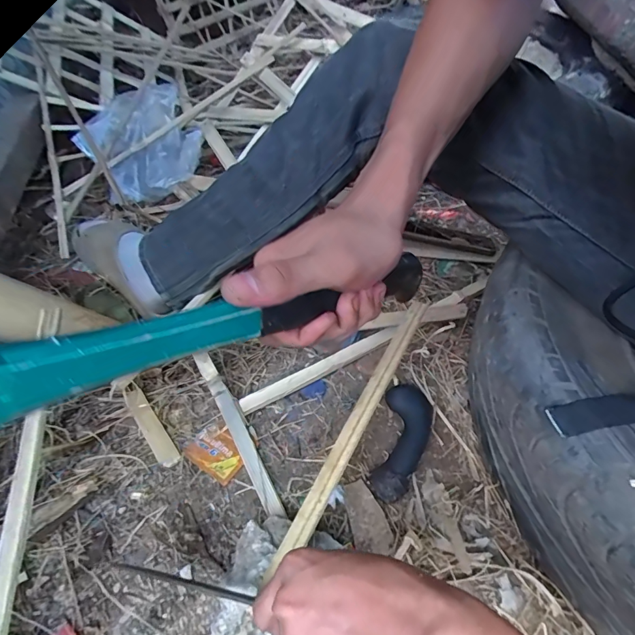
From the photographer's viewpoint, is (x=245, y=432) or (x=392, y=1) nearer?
(x=245, y=432)

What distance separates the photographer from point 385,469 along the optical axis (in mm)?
431

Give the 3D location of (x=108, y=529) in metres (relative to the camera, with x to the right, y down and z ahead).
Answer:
(-0.215, 0.218, 0.413)

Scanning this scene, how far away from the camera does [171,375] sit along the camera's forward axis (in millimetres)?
556

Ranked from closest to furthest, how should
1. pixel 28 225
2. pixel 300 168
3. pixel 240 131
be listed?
pixel 300 168 < pixel 28 225 < pixel 240 131

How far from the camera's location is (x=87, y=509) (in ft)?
1.400

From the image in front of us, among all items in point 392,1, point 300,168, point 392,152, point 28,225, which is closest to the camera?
point 392,152

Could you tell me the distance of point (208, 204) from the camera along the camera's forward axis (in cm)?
51.4

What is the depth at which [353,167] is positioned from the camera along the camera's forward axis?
42.8 cm

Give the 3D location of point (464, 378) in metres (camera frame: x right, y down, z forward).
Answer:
(0.183, 0.076, 0.501)

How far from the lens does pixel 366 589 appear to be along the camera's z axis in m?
0.218

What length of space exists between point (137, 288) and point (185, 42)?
0.890 m

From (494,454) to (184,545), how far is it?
0.321 metres

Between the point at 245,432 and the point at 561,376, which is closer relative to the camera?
the point at 561,376

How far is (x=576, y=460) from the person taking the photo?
0.293 metres

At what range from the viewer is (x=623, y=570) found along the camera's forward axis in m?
0.273

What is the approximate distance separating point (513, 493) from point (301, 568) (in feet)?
0.788

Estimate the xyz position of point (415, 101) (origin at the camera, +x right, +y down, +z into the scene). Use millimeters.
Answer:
(65, -144, 268)

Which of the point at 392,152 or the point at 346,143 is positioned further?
the point at 346,143

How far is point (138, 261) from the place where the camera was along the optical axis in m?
0.599

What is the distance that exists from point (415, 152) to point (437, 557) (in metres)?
0.362

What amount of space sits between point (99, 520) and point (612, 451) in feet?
1.533

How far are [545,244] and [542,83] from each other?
5.34 inches
